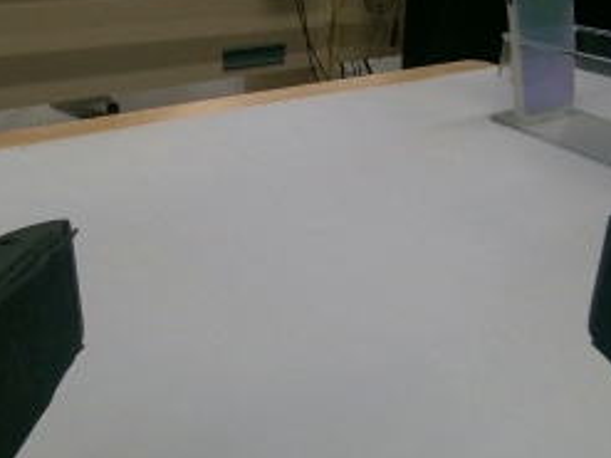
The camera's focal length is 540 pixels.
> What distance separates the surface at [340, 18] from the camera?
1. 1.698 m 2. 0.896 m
1
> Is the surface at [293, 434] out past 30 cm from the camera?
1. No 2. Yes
1
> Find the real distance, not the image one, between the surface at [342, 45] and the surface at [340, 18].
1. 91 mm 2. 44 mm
1
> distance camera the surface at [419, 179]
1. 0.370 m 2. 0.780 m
1
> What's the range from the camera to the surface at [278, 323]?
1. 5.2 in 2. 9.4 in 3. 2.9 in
2
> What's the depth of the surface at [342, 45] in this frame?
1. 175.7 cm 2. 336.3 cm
1
